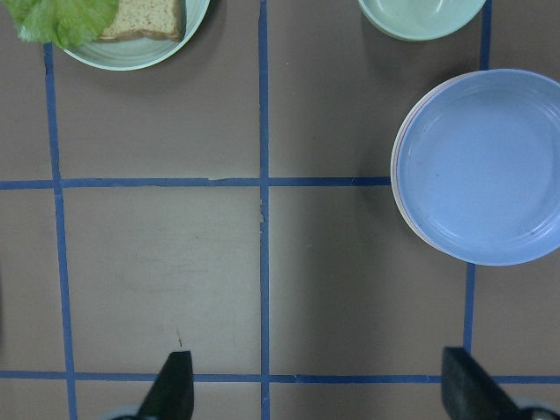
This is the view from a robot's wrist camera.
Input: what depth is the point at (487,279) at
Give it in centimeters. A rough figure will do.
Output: 48 centimeters
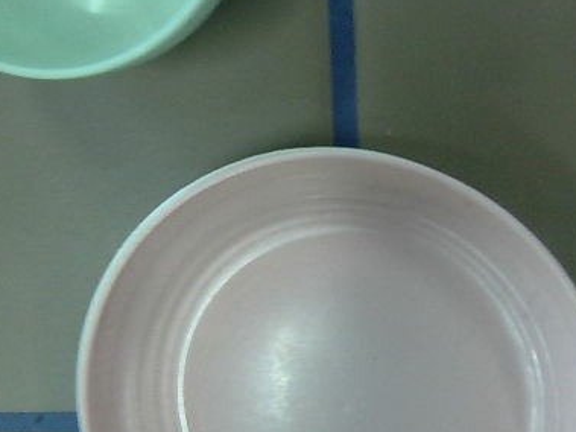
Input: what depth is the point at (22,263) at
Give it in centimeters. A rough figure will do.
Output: 34 centimeters
